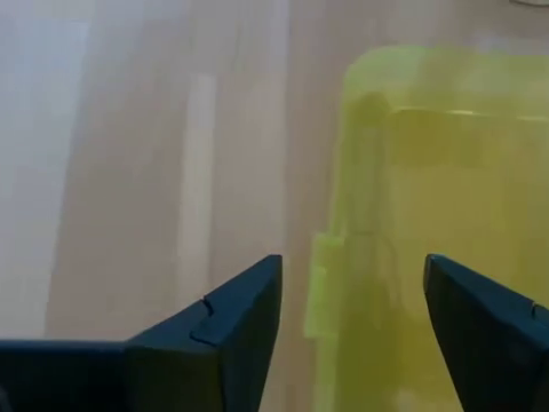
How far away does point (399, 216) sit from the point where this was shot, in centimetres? About 16.3 cm
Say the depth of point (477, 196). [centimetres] About 16.7 cm
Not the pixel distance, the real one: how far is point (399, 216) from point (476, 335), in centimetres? About 9.2 cm
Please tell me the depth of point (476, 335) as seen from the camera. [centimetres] About 7.5 cm
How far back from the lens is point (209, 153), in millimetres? About 168 mm
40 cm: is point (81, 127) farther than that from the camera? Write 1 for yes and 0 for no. 0
